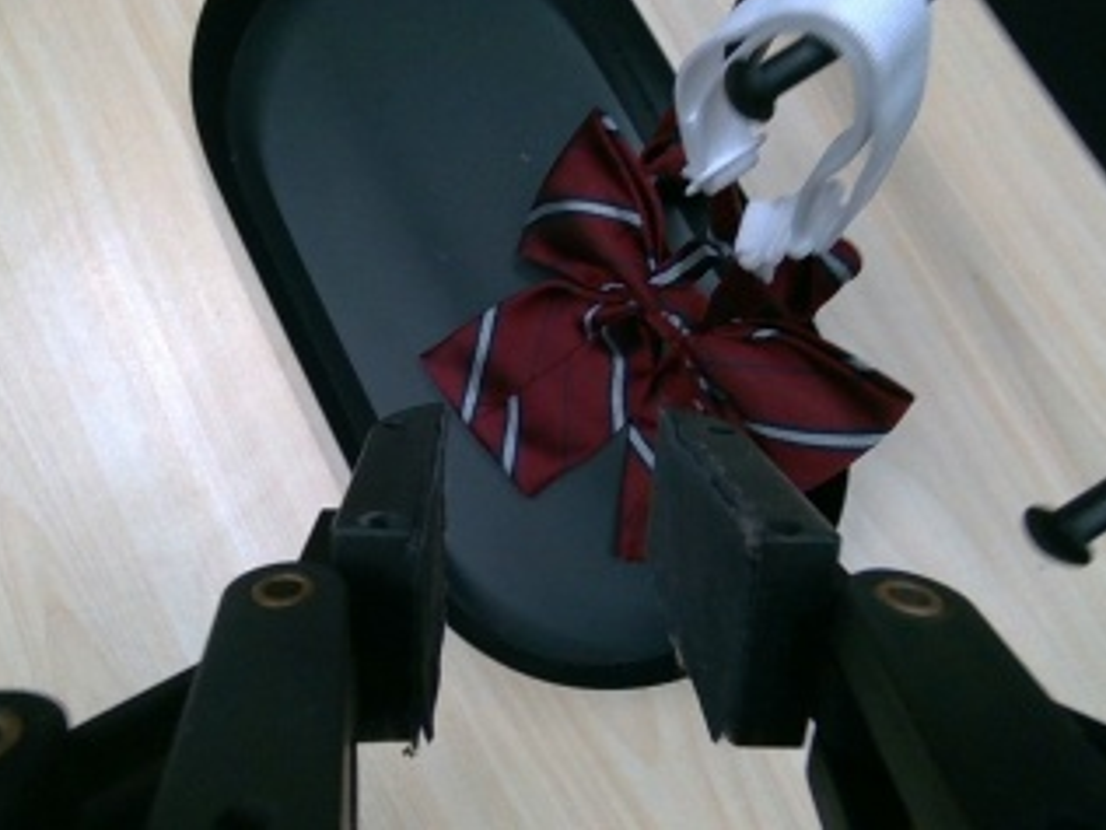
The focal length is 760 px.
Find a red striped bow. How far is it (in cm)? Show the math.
Location: (614, 344)
Opposite edges: (553, 278), (837, 471)
Size in the image = sqrt((837 - 553)^2 + (471 - 278)^2) = 343 px
True size: about 10.8 cm
Depth = focal length * true size / size in the image = 760 * 10.8 / 343 = 23.9 cm
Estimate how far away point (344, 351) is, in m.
0.280
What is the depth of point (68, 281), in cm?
29.0
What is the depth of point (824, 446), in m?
0.213
